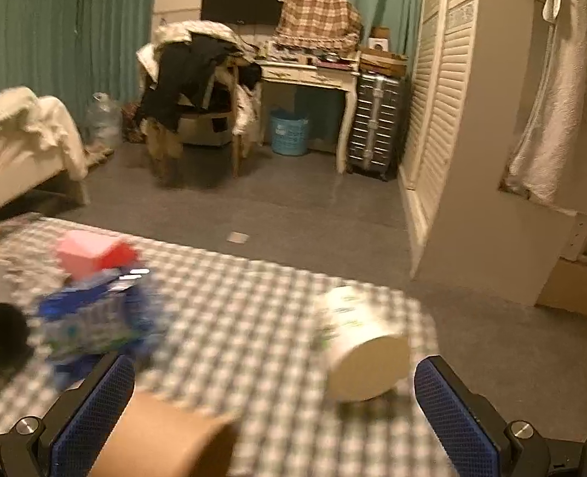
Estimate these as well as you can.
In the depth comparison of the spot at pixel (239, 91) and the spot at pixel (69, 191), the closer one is the spot at pixel (69, 191).
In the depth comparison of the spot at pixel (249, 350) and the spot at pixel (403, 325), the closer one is the spot at pixel (249, 350).
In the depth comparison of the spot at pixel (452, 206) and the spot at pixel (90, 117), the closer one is the spot at pixel (452, 206).
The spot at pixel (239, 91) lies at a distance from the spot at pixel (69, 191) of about 3.5 ft.
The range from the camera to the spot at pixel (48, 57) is 7.4 ft.
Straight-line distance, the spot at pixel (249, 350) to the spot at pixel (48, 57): 11.6 ft.
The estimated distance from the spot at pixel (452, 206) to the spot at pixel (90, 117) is 8.6 ft.
